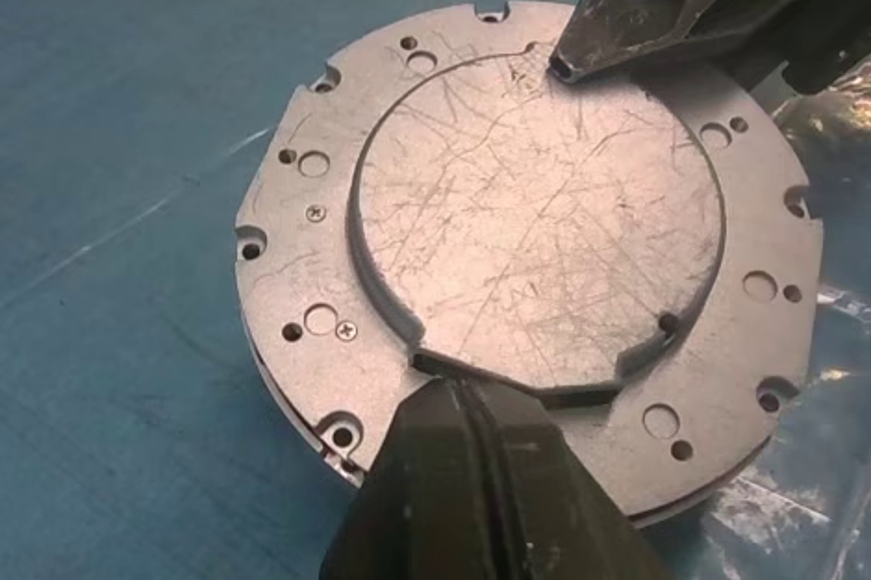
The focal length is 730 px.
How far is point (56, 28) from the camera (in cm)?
28.4
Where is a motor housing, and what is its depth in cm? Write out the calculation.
Location: (527, 243)
Opposite edges: (238, 213), (816, 292)
Apparent size = sqrt((816 - 238)**2 + (292 - 213)**2) = 583 px
Physical size ~ 9.0 cm
Depth = focal length * physical size / apparent size = 730 * 9.0 / 583 = 11.3 cm
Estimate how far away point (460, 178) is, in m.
0.115
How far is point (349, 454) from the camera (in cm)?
10.2
